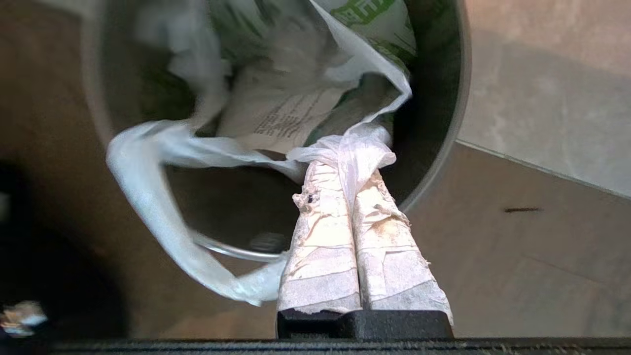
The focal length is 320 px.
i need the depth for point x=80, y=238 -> 55.0 centimeters
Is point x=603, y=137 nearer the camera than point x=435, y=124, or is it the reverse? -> point x=435, y=124
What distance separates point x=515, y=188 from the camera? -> 48.0 centimeters
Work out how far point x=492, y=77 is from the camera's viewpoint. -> 43.8 centimeters
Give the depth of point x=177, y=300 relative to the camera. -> 56.5 centimeters
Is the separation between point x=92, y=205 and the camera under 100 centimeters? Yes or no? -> yes
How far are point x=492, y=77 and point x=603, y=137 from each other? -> 18.6 centimeters
